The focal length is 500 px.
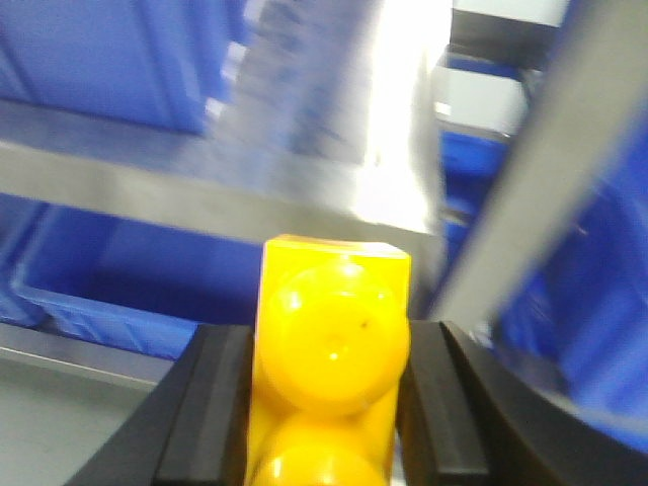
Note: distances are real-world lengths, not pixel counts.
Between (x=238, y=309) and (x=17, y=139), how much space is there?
1.644 ft

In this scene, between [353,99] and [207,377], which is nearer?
[207,377]

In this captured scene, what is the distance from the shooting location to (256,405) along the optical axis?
0.101 meters

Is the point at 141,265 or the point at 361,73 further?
the point at 141,265

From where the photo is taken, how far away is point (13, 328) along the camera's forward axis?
756mm

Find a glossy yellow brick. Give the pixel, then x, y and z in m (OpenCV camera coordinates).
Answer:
(334, 324), at (0.002, 0.018, 0.091)

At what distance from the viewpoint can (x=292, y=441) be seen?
3.70 inches

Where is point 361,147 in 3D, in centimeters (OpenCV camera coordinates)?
(3.0, -6.4, 39.8)

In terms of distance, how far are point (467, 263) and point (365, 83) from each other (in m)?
0.186

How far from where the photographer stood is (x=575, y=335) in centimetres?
45.2

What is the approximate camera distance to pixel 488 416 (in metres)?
0.082

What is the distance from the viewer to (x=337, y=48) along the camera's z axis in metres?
0.452

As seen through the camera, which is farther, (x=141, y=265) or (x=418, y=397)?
(x=141, y=265)

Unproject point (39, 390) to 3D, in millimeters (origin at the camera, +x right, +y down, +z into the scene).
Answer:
(-595, 340, 1057)

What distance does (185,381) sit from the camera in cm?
9.2

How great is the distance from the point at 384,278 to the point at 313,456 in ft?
0.117

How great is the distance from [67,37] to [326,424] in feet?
0.942

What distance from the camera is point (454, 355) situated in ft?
0.332
